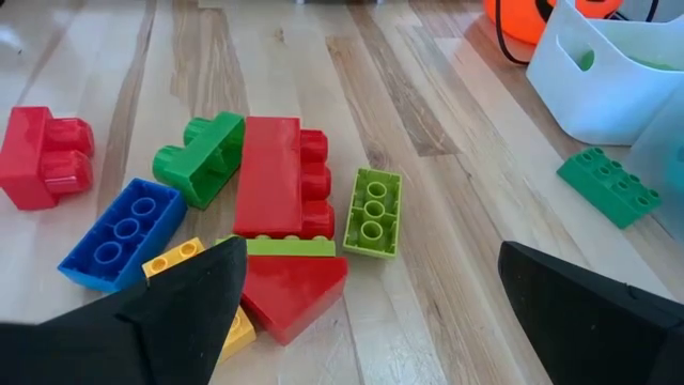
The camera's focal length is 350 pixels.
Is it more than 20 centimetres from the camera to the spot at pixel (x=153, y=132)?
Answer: Yes.
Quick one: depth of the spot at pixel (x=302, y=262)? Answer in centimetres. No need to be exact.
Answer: 18 centimetres.
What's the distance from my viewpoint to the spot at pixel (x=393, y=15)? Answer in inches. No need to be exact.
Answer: 17 inches.
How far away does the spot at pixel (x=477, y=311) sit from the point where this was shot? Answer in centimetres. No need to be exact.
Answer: 21 centimetres.
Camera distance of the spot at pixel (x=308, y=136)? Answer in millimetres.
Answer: 249 millimetres.
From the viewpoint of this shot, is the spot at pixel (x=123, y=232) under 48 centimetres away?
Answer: Yes.
